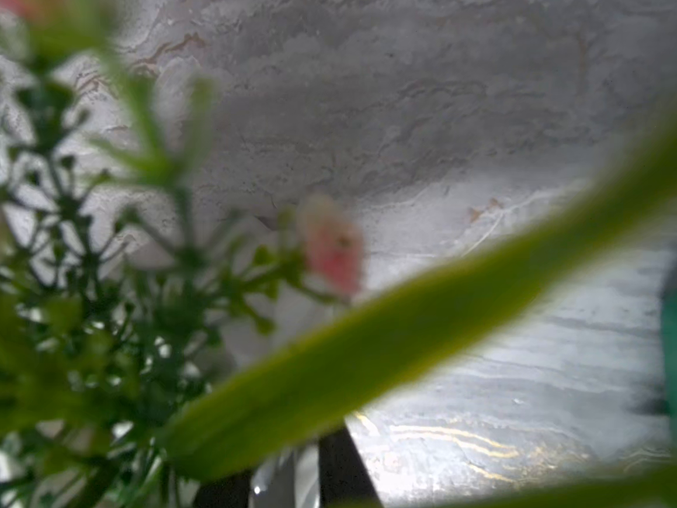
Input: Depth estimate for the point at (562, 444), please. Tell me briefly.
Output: The camera is 5.8 inches from the point at (562, 444).
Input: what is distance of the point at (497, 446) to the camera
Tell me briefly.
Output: The depth is 6.0 inches.
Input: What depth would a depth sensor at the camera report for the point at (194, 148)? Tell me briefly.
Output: It's 6.0 inches away.
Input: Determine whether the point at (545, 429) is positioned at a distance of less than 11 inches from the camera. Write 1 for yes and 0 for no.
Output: 1
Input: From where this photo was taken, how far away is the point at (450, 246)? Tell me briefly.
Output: Looks like 5.5 inches.
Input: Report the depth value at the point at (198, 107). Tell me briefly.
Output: Roughly 5.9 inches from the viewpoint.
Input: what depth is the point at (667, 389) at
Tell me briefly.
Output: It's about 5.3 inches away.
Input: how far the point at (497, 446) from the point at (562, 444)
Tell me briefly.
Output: Just about 0.8 inches.
